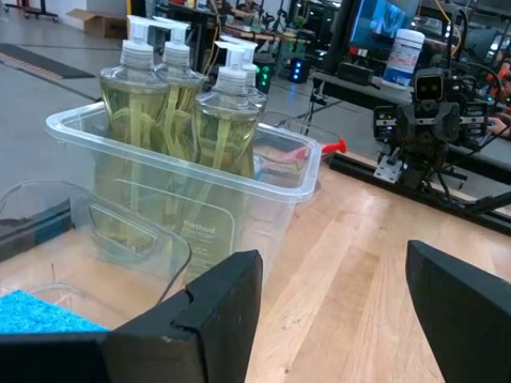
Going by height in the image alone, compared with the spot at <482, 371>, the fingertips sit higher.
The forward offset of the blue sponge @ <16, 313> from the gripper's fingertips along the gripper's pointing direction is 12.5 centimetres.
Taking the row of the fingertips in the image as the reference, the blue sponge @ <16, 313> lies below it.
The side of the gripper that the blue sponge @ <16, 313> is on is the left.
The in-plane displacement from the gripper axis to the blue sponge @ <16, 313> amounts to 23.4 centimetres to the left and 12.7 centimetres down.
